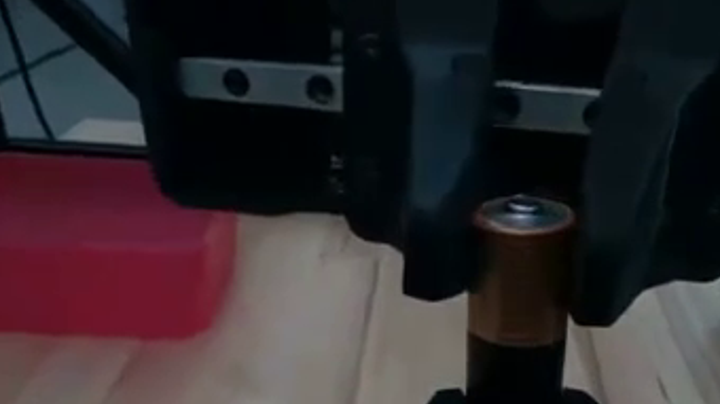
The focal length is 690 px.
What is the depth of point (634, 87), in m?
0.11
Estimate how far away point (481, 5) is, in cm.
12.0
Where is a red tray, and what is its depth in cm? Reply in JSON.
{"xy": [43, 246], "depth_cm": 37.6}
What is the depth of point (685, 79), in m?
0.11
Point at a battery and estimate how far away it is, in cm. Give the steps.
Pixel: (524, 225)
Edge pixels: (469, 358), (562, 365)
Size in the image = sqrt((562 - 469)^2 + (365 - 358)^2) = 93 px
Physical size ≈ 1.2 cm
Distance from the camera = focal length * physical size / size in the image = 690 * 1.2 / 93 = 8.9 cm
